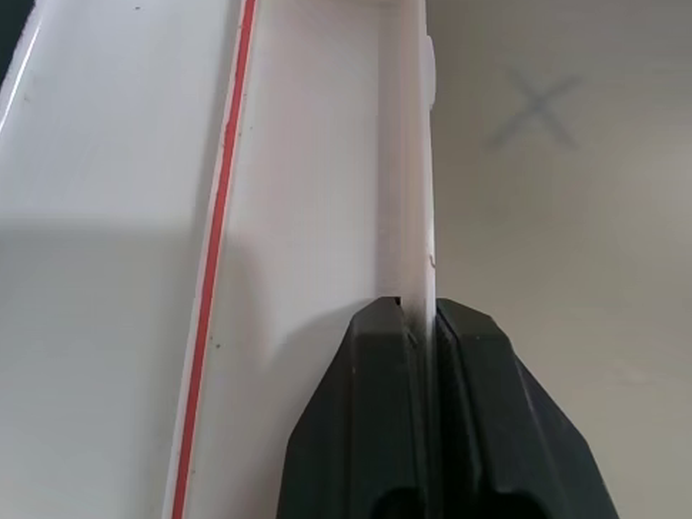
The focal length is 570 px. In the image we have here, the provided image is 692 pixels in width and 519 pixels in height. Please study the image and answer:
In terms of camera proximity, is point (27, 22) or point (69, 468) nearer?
point (69, 468)

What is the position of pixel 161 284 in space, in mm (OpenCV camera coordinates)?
(-35, 5, 108)

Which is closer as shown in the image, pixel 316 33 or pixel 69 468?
pixel 69 468

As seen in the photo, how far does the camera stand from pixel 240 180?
0.12m

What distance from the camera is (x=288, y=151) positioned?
0.409 feet

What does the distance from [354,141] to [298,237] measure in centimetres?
2.7

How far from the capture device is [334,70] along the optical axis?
0.13 m

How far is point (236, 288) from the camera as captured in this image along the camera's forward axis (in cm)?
10.9

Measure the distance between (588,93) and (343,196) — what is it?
0.231 feet

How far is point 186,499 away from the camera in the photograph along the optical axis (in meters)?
0.09

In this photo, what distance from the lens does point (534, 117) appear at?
0.437ft

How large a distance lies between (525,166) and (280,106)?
0.185 feet

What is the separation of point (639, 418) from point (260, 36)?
115mm

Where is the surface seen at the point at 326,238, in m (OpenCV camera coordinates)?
(-0.004, -0.004, 0.116)

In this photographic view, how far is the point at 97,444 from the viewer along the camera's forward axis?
9.5cm

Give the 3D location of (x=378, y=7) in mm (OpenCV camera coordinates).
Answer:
(8, -62, 141)

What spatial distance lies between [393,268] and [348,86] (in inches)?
1.85

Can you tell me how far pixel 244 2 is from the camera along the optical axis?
0.452ft

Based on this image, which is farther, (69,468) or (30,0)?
(30,0)

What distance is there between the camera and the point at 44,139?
120 millimetres

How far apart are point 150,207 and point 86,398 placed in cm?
3.9
